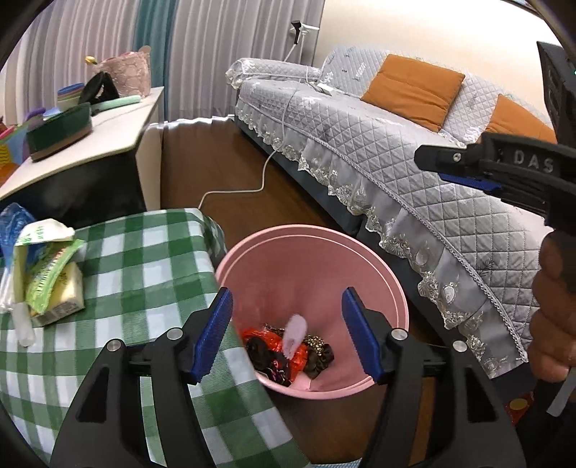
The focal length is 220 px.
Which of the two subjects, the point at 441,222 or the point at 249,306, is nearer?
the point at 249,306

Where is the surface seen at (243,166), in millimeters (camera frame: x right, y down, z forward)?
(-229, -346, 1074)

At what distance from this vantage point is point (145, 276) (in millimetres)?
193

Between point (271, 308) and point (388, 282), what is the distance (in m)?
0.236

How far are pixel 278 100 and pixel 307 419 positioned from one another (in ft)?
3.696

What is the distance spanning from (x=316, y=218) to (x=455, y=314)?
1.944 feet

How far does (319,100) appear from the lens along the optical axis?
0.692 metres

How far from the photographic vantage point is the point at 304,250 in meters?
0.363

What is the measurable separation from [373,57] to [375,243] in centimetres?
133.0

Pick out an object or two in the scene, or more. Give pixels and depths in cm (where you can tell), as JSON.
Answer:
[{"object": "pink bin", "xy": [273, 273], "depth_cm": 36.9}, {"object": "blue bag", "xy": [14, 223]}, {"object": "bench", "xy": [144, 273], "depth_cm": 19.5}, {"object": "tissue pack", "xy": [50, 277]}]

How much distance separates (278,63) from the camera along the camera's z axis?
51.22 inches

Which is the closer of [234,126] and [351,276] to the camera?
[351,276]

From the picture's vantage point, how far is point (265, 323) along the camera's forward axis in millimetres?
440

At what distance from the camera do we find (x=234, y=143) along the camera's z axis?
4.369 feet

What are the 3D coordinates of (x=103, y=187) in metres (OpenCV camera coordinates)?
(-0.237, -0.061, 0.206)

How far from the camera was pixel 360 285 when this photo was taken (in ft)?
1.139

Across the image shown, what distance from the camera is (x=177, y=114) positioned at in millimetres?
1667

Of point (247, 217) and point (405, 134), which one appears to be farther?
point (247, 217)
